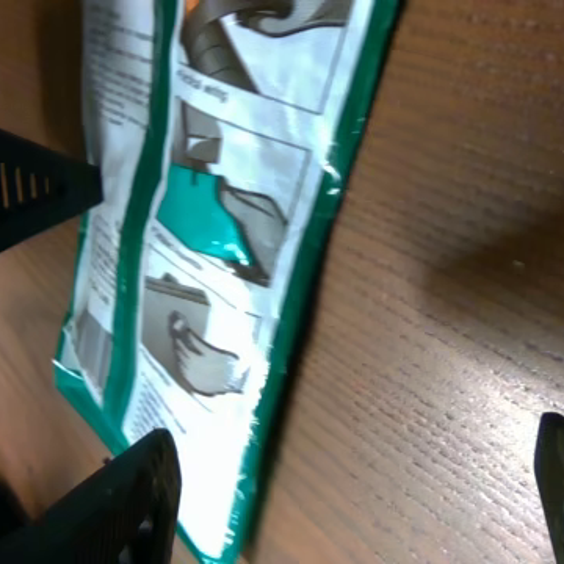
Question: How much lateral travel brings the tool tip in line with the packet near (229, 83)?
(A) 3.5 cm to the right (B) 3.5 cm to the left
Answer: B

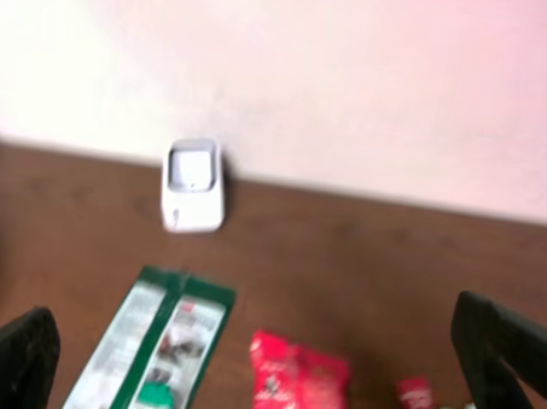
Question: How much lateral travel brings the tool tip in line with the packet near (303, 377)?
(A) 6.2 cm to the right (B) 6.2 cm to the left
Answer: A

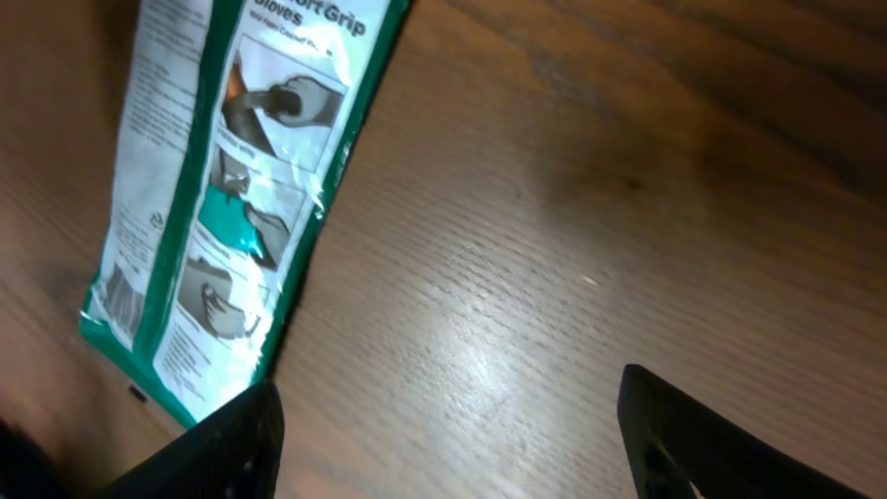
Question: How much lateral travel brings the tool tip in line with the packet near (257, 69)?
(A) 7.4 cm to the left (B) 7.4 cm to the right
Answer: A

